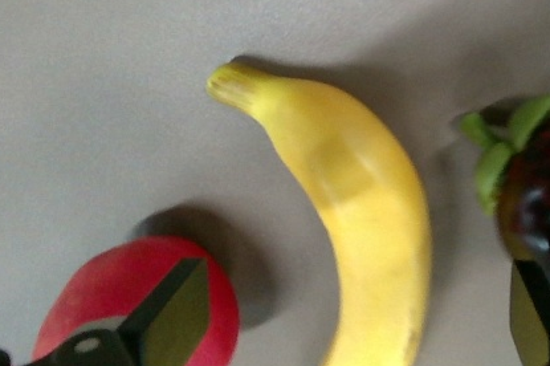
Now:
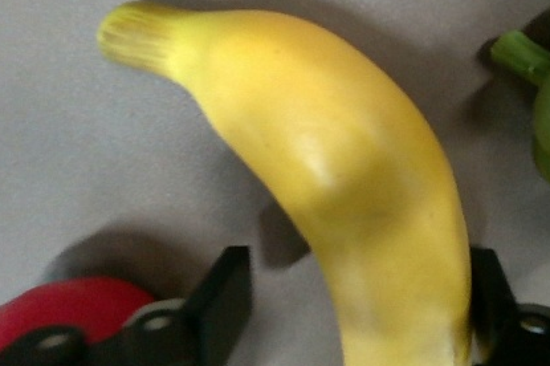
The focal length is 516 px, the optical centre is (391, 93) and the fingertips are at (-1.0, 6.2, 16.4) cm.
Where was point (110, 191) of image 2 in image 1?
[190, 179]
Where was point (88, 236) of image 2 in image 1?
[168, 208]
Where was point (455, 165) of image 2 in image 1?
[430, 193]
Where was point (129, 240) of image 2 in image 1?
[196, 214]
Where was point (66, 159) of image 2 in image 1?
[163, 154]
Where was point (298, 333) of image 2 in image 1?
[307, 293]
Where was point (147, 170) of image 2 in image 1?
[219, 168]
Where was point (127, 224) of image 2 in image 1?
[198, 203]
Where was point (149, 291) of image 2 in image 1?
[206, 249]
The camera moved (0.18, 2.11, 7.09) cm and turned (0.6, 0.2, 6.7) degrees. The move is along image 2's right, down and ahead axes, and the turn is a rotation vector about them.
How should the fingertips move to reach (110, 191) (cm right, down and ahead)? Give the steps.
In image 1: (190, 179)
Lens distortion: small
Corrected for the turn = (190, 179) rotated by (-0.6, -0.2, -6.7) degrees = (199, 208)
Disparity in x = 199 - 110 = 89 px
Pixels from centre = 199 - 391 = -192 px
Depth = (focal length · move right - pixels from centre · move ahead) / disparity = (516 · 0.18 - (-192) · 7.09) / 89 = (92.88 - (-1361.28)) / 89 = 1454.16 / 89 = 16.3 cm
Right of the camera = (x - centre x) · depth / focal length = (110 - 391) · 16.3 / 516 = -8.9 cm
Down from the camera = (y - centre y) · depth / focal length = (191 - 93) · 16.3 / 516 = 3.1 cm
Offset = (right, down, depth) - fingertips = (-8.9, 3.1, 16.3) - (-1.0, 6.2, 16.4) = (-7.9, -3.1, -0.1) cm
Would the fingertips close on that exact spot? no
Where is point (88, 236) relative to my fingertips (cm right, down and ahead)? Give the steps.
In image 1: (168, 208)
Lens distortion: small
Corrected for the turn = (168, 208) rotated by (-0.6, -0.2, -6.7) degrees = (181, 239)
Disparity in x = 181 - 88 = 93 px
Pixels from centre = 181 - 391 = -210 px
Depth = (focal length · move right - pixels from centre · move ahead) / disparity = (516 · 0.18 - (-210) · 7.09) / 93 = (92.88 - (-1488.9)) / 93 = 1581.78 / 93 = 17.0 cm
Right of the camera = (x - centre x) · depth / focal length = (88 - 391) · 17.0 / 516 = -10.0 cm
Down from the camera = (y - centre y) · depth / focal length = (236 - 93) · 17.0 / 516 = 4.7 cm
Offset = (right, down, depth) - fingertips = (-10.0, 4.7, 17.0) - (-1.0, 6.2, 16.4) = (-9.0, -1.5, 0.6) cm
Would the fingertips close on that exact spot? no
